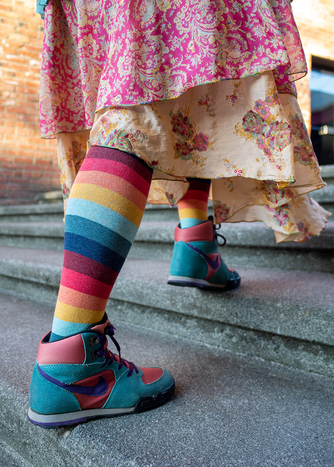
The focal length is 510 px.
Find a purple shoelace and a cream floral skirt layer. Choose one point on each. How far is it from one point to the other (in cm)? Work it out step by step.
Purple shoelace: at (109, 352), depth ≈ 91.1 cm
Cream floral skirt layer: at (220, 151), depth ≈ 94.0 cm
Offset in the image plane ≈ 42.0 cm
Depth offset = 94.0 - 91.1 = 2.9 cm
Distance = √(offset in the image plane² + depth offset²) = √(42.0² + 2.9²) = 42.1 cm
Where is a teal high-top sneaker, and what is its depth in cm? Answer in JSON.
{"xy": [91, 380], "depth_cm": 86.5}
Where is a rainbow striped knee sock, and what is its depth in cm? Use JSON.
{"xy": [98, 234], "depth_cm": 81.5}
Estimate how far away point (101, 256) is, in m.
0.818
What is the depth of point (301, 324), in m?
1.079
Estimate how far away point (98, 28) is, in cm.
91.2
